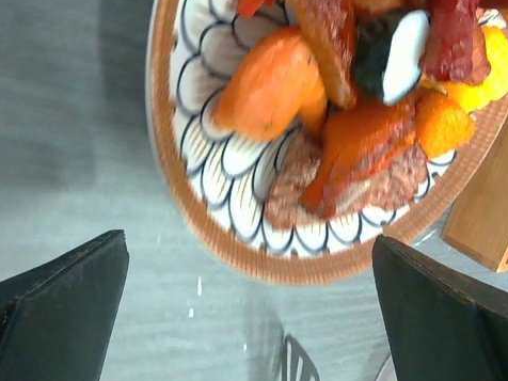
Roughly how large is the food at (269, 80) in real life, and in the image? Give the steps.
Actual span ≈ 4.0 cm
Edges: (269, 35), (269, 140)
Apparent span = 140 - 35 = 105 px
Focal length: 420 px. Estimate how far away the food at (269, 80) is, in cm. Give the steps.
Distance from the camera = focal length × actual span / apparent span = 420 × 4.0 / 105 = 16.0 cm
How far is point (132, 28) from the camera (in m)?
0.152
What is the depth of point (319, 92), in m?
0.171
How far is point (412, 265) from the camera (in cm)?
11.2
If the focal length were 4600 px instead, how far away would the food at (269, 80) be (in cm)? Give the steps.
Distance from the camera = focal length × actual span / apparent span = 4600 × 4.0 / 105 = 175.2 cm
